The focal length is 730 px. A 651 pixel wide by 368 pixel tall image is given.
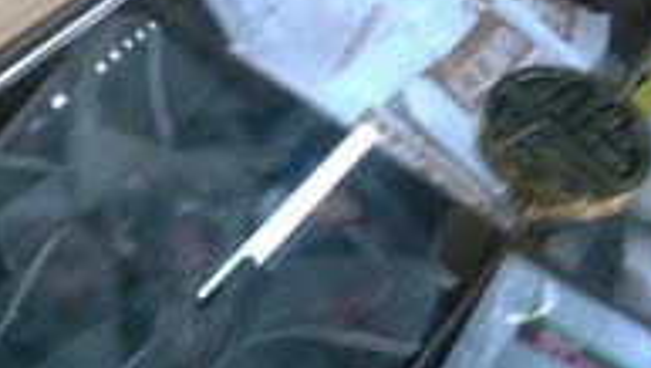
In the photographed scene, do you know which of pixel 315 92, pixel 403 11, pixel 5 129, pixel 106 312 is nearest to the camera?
pixel 106 312

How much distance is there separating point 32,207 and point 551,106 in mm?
121

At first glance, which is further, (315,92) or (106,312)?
(315,92)

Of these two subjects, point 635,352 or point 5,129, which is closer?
point 635,352

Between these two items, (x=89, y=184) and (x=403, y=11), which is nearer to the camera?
(x=89, y=184)

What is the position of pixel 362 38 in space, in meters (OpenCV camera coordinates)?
(0.011, -0.046, 0.228)

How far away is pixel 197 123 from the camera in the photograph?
7.74 inches

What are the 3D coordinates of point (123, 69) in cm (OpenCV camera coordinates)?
(-5.5, -3.1, 19.4)

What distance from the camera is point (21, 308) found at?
0.152 metres

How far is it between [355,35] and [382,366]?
11.3 cm

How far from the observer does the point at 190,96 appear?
0.199m

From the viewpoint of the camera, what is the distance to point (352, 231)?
0.180 meters

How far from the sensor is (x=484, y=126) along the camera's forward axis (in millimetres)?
141

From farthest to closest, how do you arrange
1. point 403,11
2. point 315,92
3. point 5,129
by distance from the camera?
1. point 403,11
2. point 315,92
3. point 5,129

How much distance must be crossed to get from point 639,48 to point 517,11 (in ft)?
0.145

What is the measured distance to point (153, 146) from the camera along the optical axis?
18.6cm

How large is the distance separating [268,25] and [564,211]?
4.97 inches

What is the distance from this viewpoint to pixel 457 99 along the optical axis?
0.709 feet

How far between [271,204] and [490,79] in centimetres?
8.2

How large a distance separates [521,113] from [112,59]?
0.361ft

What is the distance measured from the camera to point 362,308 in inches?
6.18

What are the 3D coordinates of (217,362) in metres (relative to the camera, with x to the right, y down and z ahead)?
(-0.024, 0.038, 0.162)

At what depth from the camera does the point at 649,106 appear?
8.66 inches
